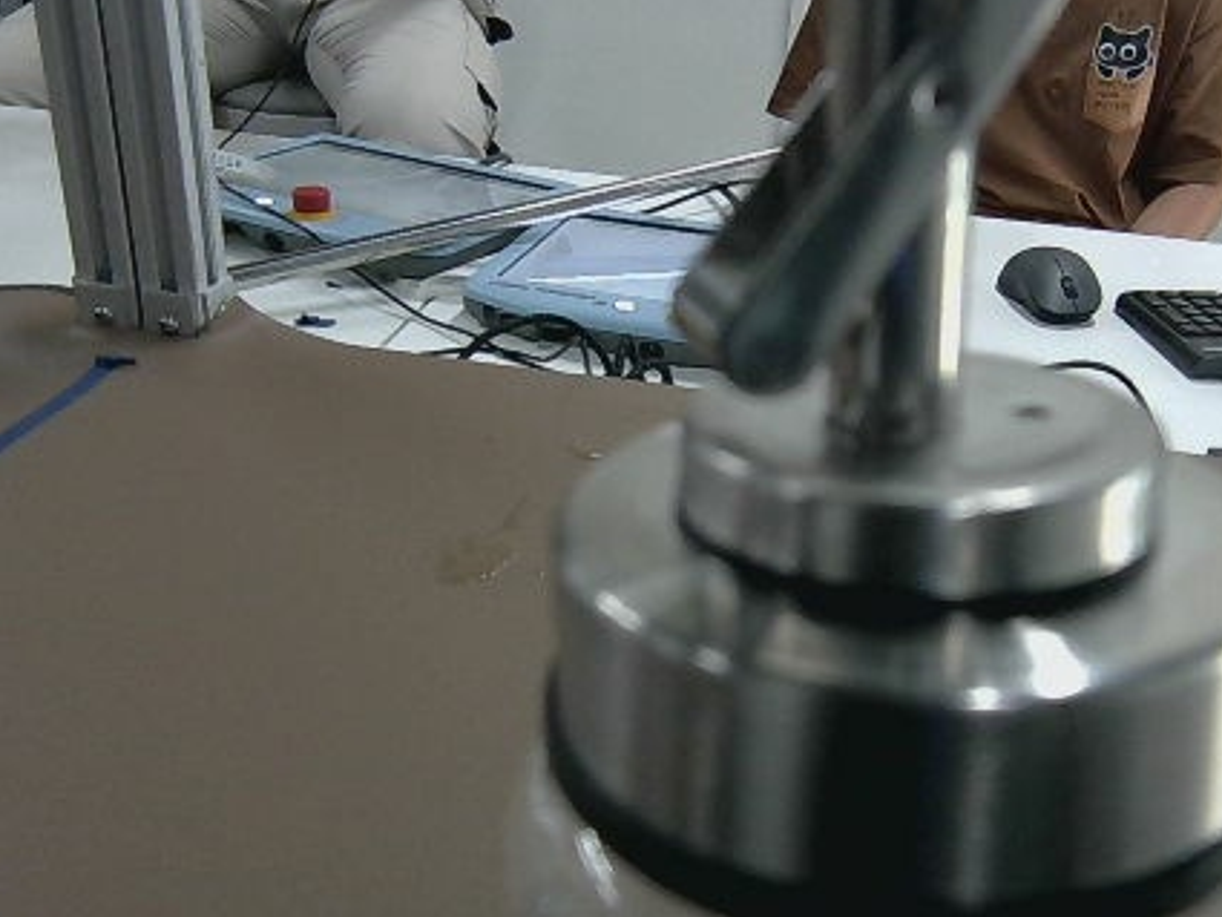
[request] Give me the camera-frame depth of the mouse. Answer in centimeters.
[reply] 104.7 centimeters
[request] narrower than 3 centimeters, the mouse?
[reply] no
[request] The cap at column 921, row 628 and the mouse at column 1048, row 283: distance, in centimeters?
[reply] 89.8 centimeters
